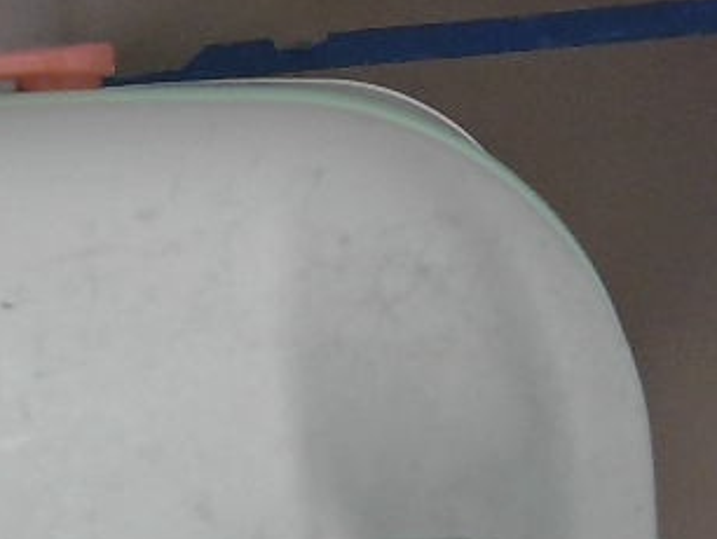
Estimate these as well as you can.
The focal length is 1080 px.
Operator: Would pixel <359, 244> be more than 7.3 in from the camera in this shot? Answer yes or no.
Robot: no
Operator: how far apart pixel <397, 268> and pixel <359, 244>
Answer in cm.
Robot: about 0.6 cm
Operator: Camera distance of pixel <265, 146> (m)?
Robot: about 0.146 m
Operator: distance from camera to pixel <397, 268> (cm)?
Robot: about 14.3 cm
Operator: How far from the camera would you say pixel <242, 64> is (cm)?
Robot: about 31.7 cm
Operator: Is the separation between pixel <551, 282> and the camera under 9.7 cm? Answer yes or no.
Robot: no
